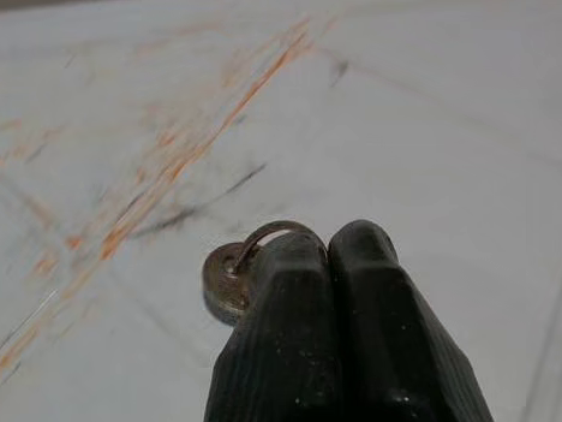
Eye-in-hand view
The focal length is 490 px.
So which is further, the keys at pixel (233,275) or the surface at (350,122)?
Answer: the surface at (350,122)
